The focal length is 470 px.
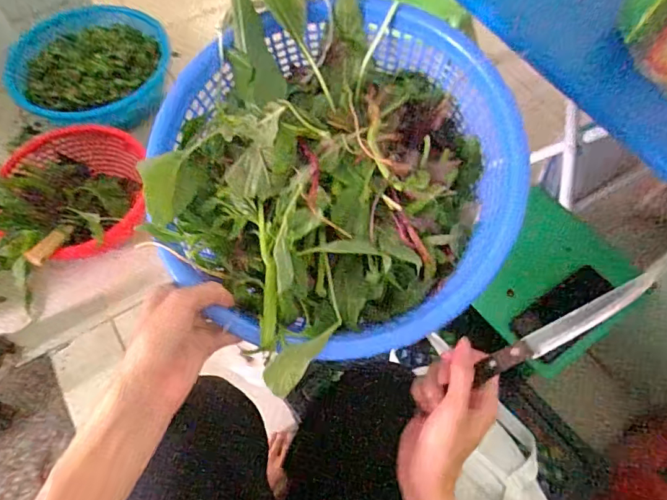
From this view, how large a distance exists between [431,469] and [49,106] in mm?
1259

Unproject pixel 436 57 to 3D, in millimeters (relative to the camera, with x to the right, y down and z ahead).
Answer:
(98, -183, 463)

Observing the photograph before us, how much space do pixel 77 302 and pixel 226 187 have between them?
0.786 m

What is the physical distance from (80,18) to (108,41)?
0.107m

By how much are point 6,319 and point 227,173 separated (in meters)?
0.895

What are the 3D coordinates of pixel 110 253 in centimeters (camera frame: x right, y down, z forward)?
(-50.6, 0.7, 105.2)

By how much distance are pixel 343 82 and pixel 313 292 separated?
23.2cm

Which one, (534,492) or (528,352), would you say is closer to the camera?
(528,352)

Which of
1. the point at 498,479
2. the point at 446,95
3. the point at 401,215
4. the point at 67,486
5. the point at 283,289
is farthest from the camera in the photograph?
the point at 498,479

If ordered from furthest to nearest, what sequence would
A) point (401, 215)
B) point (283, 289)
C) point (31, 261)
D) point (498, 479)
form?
point (31, 261)
point (498, 479)
point (401, 215)
point (283, 289)

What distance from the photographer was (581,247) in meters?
0.735

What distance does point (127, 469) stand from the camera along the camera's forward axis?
0.314 meters

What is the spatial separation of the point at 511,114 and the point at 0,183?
1.051 m

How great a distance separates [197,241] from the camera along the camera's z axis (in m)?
0.424

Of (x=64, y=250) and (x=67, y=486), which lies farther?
(x=64, y=250)

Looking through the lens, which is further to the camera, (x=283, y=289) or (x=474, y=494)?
(x=474, y=494)

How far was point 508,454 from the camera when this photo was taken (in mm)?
637

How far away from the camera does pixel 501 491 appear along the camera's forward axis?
593 millimetres

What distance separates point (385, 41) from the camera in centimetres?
48.2

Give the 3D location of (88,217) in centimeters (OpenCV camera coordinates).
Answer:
(-53.0, -6.9, 100.4)

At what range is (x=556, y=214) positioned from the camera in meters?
0.748

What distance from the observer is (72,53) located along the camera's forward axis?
1254 millimetres

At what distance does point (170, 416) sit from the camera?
0.341 metres
